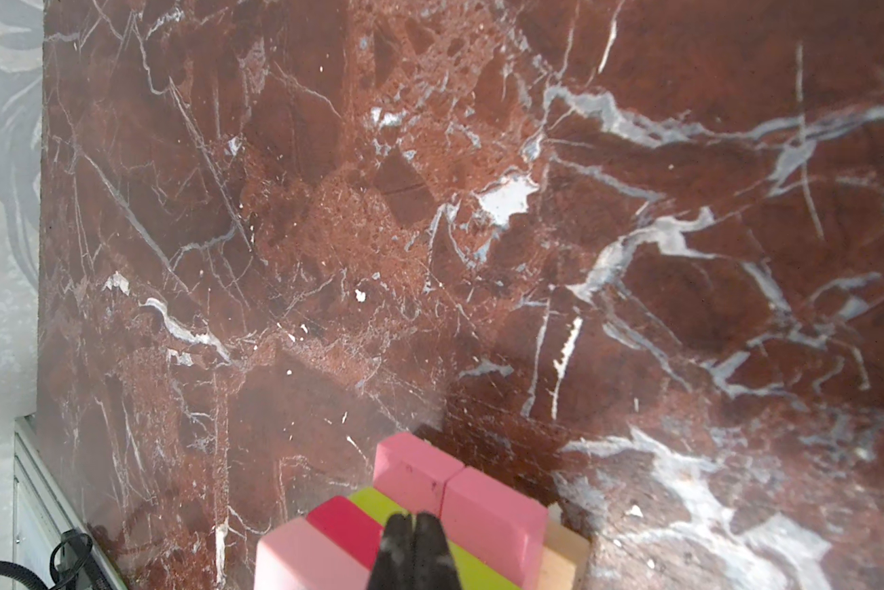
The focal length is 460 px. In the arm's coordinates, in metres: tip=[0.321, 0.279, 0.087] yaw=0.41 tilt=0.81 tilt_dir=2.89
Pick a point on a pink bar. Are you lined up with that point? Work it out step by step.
Pink bar: at (412, 468)
Going straight down, the gripper lands at: (548, 432)
Error right in the picture ≈ -0.034 m
Error up in the picture ≈ -0.010 m
Picture right, in the arm's axes = (cos(yaw), sin(yaw)) = (cos(0.41), sin(0.41)) = (0.917, 0.399)
Picture up, in the arm's axes = (-sin(yaw), cos(yaw)) = (-0.399, 0.917)
Move = error right × picture right + error up × picture up = -0.034 × (0.917, 0.399) + (-0.010) × (-0.399, 0.917) = (-0.027, -0.023) m
Target = tip + move = (0.321, 0.279) + (-0.027, -0.023) = (0.294, 0.256) m
Length of the move = √((-0.027)² + (-0.023)²) = 0.035 m
Lined up (within 0.02 m)? 0.035 ≥ 0.02, so no
